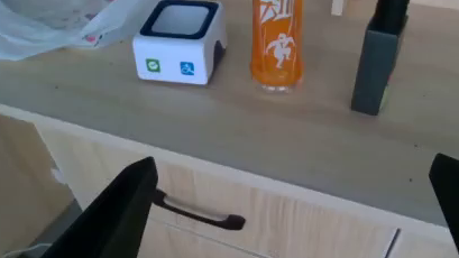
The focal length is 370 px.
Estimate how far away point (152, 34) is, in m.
0.46
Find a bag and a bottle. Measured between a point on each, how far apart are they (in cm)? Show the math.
Bag: pixel (21, 18), depth ≈ 58.7 cm
Bottle: pixel (276, 60), depth ≈ 42.9 cm
Offset across the image ≈ 42.1 cm
Depth offset = 58.7 - 42.9 = 15.8 cm
Straight-line distance = √(offset across the image² + depth offset²) = √(42.1² + 15.8²) = 45.0 cm
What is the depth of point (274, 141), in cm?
41.6
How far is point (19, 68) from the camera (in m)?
0.52
